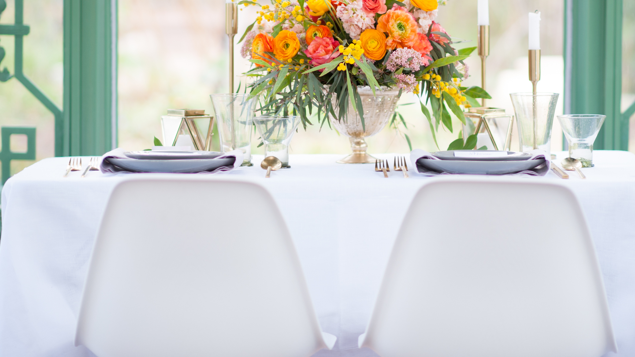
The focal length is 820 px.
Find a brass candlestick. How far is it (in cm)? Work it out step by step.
Position in the image: (534, 81)
Edge pixels: (534, 148), (535, 50)
Apparent size = sqrt((535 - 534)^2 + (148 - 50)^2) = 98 px
Real size: about 22.3 cm
Distance = focal length * real size / apparent size = 820 * 22.3 / 98 = 186.6 cm
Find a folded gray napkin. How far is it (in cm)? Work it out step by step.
Position in the image: (480, 163)
Edge pixels: (412, 161), (548, 163)
Apparent size = sqrt((548 - 412)^2 + (163 - 161)^2) = 136 px
Real size: about 26.9 cm
Distance = focal length * real size / apparent size = 820 * 26.9 / 136 = 162.2 cm
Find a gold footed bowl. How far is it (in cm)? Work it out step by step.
Position in the image: (371, 121)
Edge pixels: (343, 163), (384, 88)
Apparent size = sqrt((384 - 343)^2 + (163 - 88)^2) = 85 px
Real size: about 18.4 cm
Distance = focal length * real size / apparent size = 820 * 18.4 / 85 = 177.5 cm
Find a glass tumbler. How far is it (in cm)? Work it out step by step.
Position in the image: (235, 122)
Edge pixels: (229, 93), (243, 165)
Apparent size = sqrt((243 - 229)^2 + (165 - 93)^2) = 73 px
Real size: about 15.7 cm
Distance = focal length * real size / apparent size = 820 * 15.7 / 73 = 176.4 cm
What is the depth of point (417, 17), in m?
1.74
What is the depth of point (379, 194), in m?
1.57
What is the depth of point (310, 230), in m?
1.57
